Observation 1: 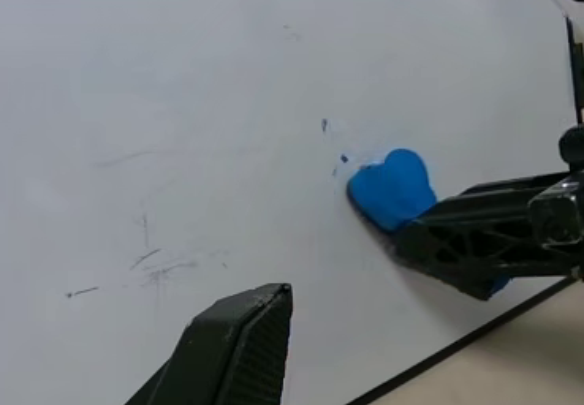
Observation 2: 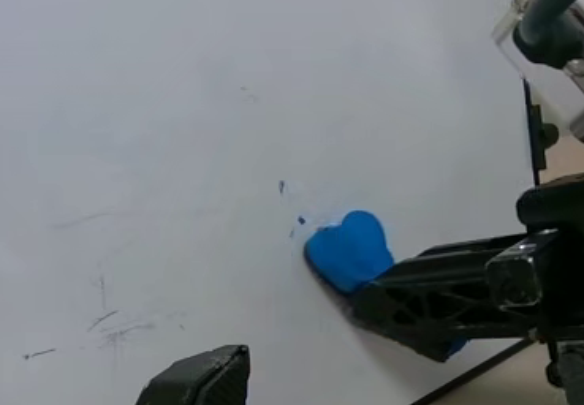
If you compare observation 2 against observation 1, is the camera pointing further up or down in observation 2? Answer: up
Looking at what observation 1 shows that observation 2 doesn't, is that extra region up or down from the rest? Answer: down
